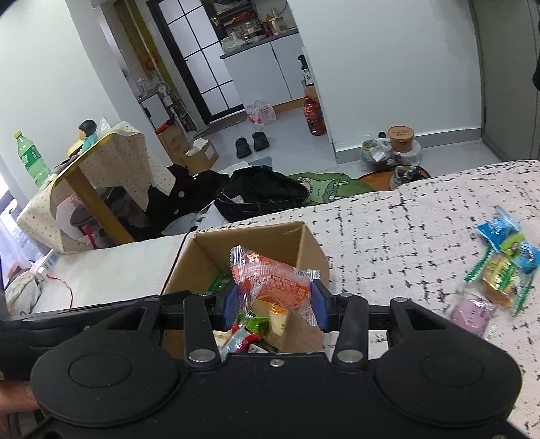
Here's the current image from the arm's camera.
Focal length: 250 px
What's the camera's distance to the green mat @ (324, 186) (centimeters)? 123.3
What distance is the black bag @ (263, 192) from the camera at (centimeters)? 106.4
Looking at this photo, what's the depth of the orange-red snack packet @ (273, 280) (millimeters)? 132
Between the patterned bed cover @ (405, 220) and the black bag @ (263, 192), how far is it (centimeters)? 78.8
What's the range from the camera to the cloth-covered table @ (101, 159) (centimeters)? 95.7
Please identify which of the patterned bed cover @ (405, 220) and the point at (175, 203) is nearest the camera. patterned bed cover @ (405, 220)
